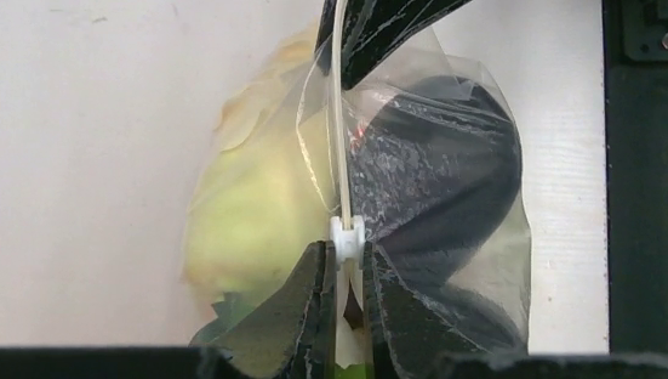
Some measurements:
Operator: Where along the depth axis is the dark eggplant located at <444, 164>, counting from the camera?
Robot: 7 in.
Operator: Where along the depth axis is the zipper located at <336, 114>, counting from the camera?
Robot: 6 in.
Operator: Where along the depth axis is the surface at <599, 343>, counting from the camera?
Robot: 14 in.
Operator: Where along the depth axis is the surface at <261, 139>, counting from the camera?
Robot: 7 in.
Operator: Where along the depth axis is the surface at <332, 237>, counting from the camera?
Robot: 6 in.
